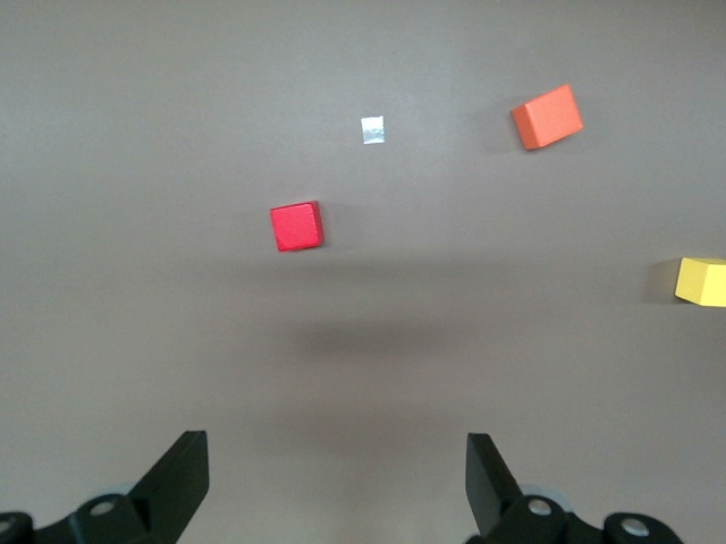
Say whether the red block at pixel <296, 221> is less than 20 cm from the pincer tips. Nope
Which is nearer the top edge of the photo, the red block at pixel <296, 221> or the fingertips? The red block at pixel <296, 221>
